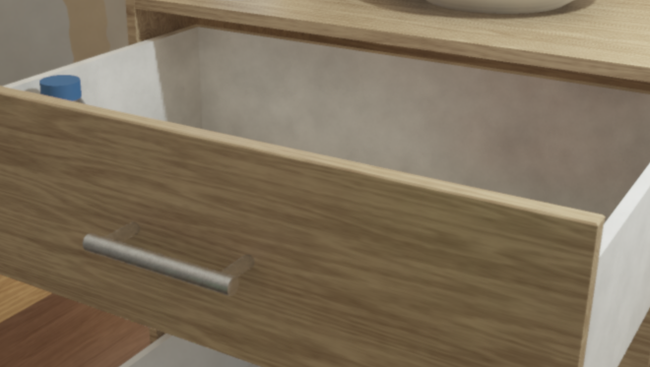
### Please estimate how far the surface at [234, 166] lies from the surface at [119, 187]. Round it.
9 centimeters

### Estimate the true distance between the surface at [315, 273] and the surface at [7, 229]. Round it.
25 centimeters

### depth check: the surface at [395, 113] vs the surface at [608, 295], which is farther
the surface at [395, 113]

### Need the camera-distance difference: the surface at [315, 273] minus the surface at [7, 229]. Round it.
-13 centimeters

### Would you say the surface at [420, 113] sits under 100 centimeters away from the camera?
yes

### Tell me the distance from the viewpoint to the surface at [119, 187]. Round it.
57 centimeters

